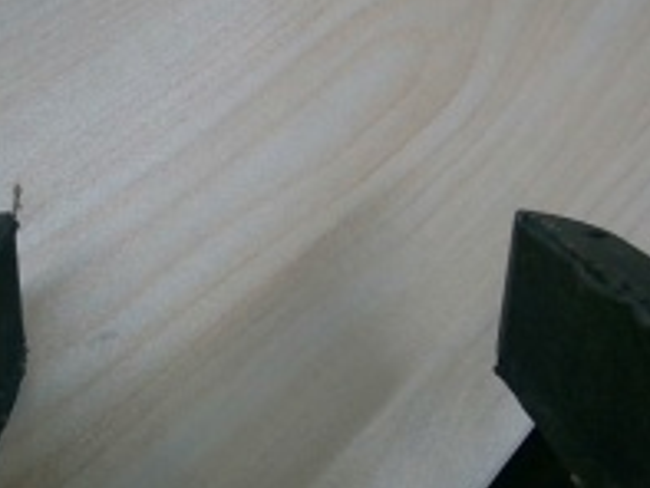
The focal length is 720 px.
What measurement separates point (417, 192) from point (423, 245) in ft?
0.033

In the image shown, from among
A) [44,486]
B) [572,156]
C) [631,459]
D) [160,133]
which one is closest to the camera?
[631,459]

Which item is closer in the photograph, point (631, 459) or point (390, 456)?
point (631, 459)

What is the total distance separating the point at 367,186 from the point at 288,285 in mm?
25

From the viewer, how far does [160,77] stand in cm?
12.5

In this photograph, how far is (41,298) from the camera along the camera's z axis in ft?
0.351

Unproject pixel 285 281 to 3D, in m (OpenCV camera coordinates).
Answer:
(-0.007, 0.006, 0.122)

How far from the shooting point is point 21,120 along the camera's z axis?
11.4cm

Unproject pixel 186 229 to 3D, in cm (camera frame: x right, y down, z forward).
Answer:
(-2.3, -0.2, 11.8)

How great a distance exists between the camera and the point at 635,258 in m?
0.084

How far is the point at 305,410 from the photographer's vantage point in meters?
0.116

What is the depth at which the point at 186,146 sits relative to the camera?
123mm

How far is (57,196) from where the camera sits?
0.113 meters

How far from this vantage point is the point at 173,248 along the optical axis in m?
0.117

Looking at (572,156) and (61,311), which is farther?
(572,156)

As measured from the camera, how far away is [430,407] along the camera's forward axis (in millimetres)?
124

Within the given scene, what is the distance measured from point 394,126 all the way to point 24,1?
0.072 meters

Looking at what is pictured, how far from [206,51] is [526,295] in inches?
2.88

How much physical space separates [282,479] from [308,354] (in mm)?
20

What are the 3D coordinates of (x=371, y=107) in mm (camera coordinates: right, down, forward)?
(8, -26, 138)

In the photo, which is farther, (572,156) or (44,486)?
(572,156)

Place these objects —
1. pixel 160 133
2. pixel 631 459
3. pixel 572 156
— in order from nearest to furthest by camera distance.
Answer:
1. pixel 631 459
2. pixel 160 133
3. pixel 572 156

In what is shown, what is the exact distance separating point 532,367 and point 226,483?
48 mm
